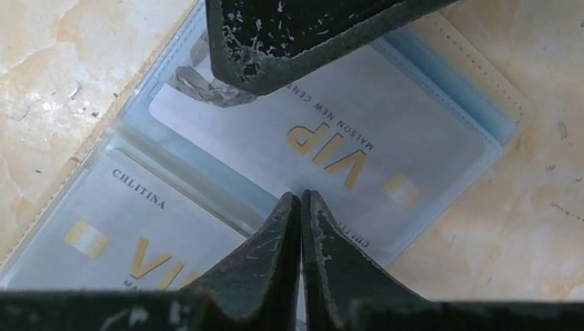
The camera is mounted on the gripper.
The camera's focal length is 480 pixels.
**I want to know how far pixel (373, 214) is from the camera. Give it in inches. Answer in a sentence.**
In this image, the depth of pixel (373, 214) is roughly 5.9 inches.

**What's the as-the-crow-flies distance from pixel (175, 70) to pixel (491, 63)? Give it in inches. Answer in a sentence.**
The straight-line distance between pixel (175, 70) and pixel (491, 63) is 3.8 inches.

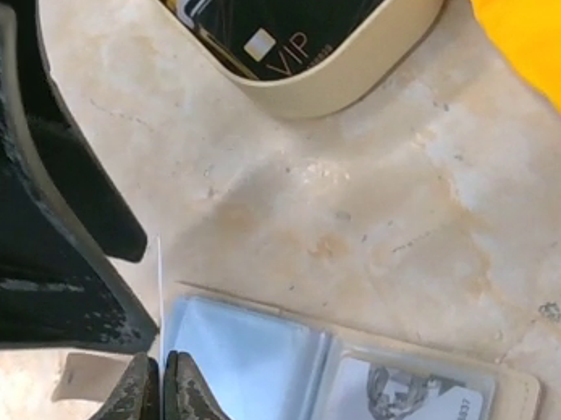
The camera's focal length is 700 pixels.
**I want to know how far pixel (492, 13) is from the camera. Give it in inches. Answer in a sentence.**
In this image, the depth of pixel (492, 13) is roughly 10.9 inches.

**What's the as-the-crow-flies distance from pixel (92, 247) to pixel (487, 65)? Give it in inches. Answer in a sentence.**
The straight-line distance between pixel (92, 247) and pixel (487, 65) is 6.8 inches.

